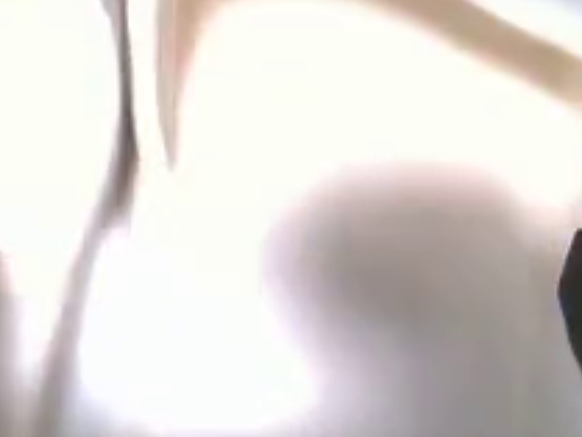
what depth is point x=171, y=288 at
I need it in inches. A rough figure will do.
6 in.
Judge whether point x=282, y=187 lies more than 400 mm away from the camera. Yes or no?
No.
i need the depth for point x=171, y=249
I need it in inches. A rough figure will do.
6 in.
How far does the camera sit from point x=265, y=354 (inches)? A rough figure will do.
6 in.
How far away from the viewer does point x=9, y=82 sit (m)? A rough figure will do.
0.16 m.
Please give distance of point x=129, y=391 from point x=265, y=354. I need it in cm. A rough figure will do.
2 cm.
